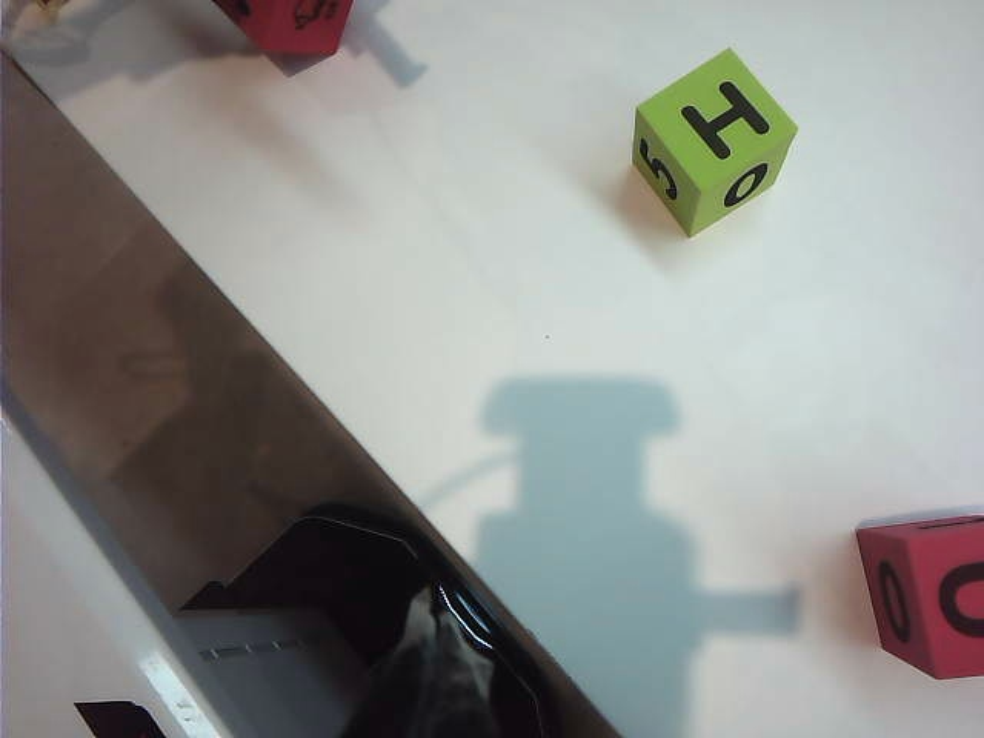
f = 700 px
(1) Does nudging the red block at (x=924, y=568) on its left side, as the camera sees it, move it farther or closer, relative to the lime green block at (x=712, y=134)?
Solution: farther
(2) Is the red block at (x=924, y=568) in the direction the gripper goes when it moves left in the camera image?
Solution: no
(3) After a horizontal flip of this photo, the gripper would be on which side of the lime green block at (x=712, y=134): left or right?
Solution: right
